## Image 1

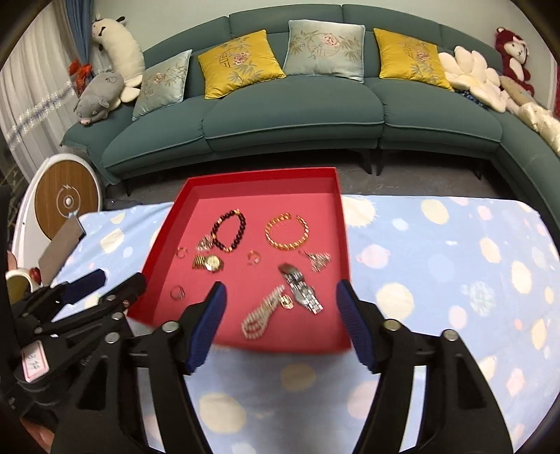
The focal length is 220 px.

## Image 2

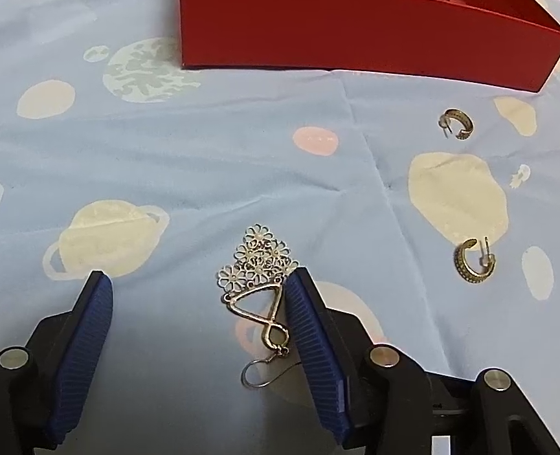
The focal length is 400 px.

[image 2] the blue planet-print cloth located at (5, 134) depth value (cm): 14
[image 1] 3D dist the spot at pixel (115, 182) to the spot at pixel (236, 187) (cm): 120
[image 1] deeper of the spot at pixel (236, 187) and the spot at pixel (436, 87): spot at pixel (436, 87)
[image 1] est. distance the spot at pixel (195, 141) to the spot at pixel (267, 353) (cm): 84
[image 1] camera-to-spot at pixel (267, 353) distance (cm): 20
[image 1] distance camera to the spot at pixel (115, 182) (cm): 103
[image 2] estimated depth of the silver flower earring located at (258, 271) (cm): 13
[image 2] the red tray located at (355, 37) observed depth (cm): 18
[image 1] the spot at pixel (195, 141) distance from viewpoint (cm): 79
